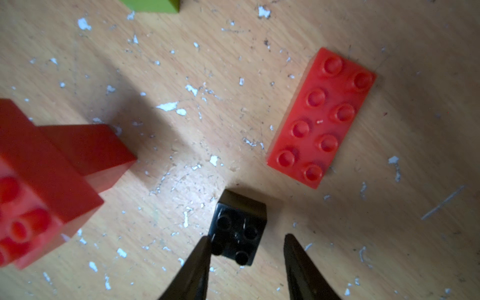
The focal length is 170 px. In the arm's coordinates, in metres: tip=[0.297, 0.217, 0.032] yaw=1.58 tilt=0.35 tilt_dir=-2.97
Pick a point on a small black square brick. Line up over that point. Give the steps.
Small black square brick: at (239, 228)
Where the gripper would land: (244, 242)
Gap right in the image ~ -0.003 m
Gap up in the image ~ 0.008 m
Image right, in the arm's axes = (cos(yaw), sin(yaw)) = (cos(1.58), sin(1.58)) = (-0.009, 1.000)
Image up, in the arm's axes = (-sin(yaw), cos(yaw)) = (-1.000, -0.009)
Move = gap right * image right + gap up * image up = -0.003 * (-0.009, 1.000) + 0.008 * (-1.000, -0.009) = (-0.008, -0.003) m
Target = tip + move = (0.297, 0.217) + (-0.008, -0.003) = (0.289, 0.214) m
Distance to move = sqrt((-0.008)**2 + (-0.003)**2) = 0.009 m
Lined up to begin with (within 0.02 m)? 0.009 < 0.02, so yes
